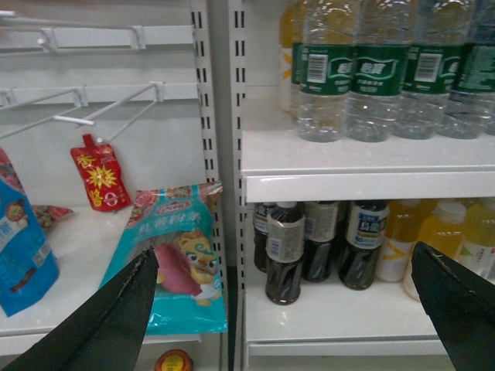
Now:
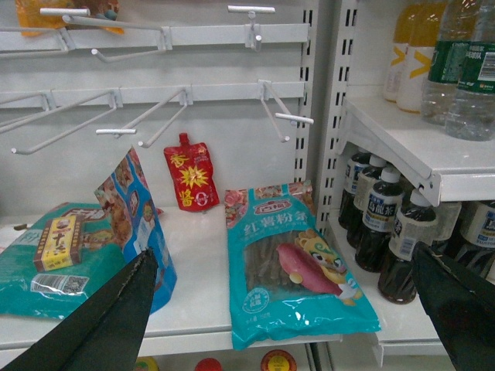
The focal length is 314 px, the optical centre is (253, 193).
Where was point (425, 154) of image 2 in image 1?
[254, 155]
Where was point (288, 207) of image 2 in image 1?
[186, 208]
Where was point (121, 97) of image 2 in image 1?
[15, 98]
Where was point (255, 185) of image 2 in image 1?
[168, 186]
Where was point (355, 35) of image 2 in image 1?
[246, 36]
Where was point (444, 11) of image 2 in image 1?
[294, 13]
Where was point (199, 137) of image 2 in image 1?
[105, 137]
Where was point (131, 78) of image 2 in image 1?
[23, 79]
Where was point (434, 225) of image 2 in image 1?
[296, 226]
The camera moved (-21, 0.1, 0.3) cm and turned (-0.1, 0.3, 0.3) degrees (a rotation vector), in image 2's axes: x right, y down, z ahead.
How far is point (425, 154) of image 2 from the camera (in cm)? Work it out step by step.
Match in image 1: (254, 155)
Lens distortion: small
With the camera's turn undone = (254, 155) rotated by (0.1, -0.3, -0.3) degrees = (252, 154)
Disparity in x = 252 - 425 = -173 px
Pixels from centre = 252 - 253 = -1 px
Depth = (focal length * move right - pixels from centre * move ahead) / disparity = (314 * (-21) - (-1) * 0.3) / (-173) = (-6594 - (-0.3)) / (-173) = -6593.7 / (-173) = 38.1 cm
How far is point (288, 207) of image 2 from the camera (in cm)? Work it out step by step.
Match in image 1: (186, 208)
Lens distortion: small
With the camera's turn undone = (186, 208) rotated by (0.1, -0.3, -0.3) degrees = (184, 208)
Disparity in x = 184 - 288 = -104 px
Pixels from centre = 184 - 253 = -69 px
Depth = (focal length * move right - pixels from centre * move ahead) / disparity = (314 * (-21) - (-69) * 0.3) / (-104) = (-6594 - (-20.7)) / (-104) = -6573.3 / (-104) = 63.2 cm
